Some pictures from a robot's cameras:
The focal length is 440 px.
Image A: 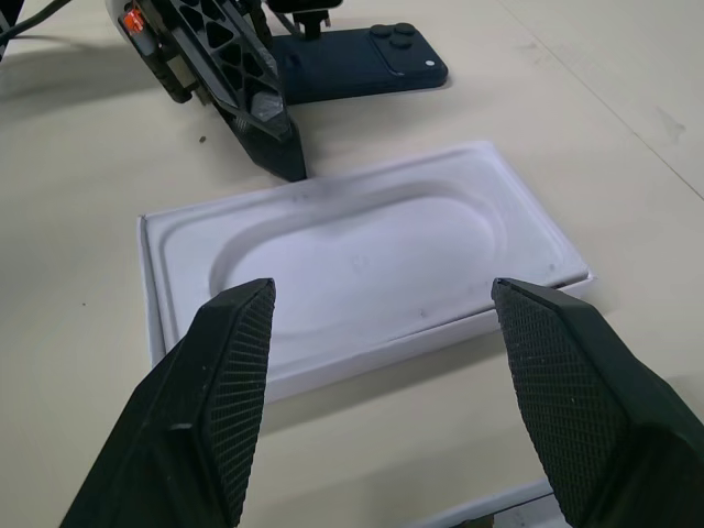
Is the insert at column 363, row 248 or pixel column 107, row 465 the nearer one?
pixel column 107, row 465
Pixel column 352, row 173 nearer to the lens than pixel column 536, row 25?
yes
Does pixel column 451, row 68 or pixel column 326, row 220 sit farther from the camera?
pixel column 451, row 68
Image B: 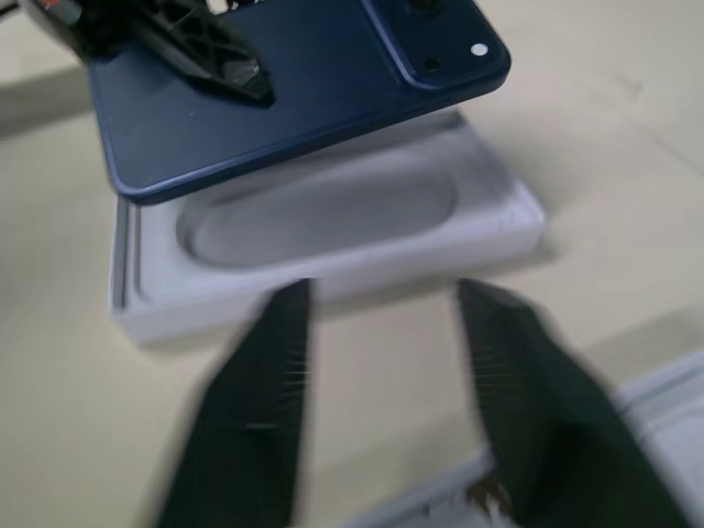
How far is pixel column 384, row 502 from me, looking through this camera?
~5.4 inches
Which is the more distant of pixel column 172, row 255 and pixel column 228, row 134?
pixel column 172, row 255
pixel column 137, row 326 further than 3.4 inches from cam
yes
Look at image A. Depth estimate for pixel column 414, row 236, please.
~8.7 inches
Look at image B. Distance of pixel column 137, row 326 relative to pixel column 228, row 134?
~3.4 inches
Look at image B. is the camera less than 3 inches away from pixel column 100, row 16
no
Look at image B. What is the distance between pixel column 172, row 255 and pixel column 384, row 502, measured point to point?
~5.7 inches
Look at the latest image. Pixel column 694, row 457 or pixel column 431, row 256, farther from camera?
pixel column 431, row 256
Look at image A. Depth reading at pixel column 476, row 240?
~8.6 inches
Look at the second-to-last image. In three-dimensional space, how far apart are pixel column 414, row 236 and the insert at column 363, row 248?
~1.1 inches
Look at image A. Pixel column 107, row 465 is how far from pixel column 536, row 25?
~17.9 inches
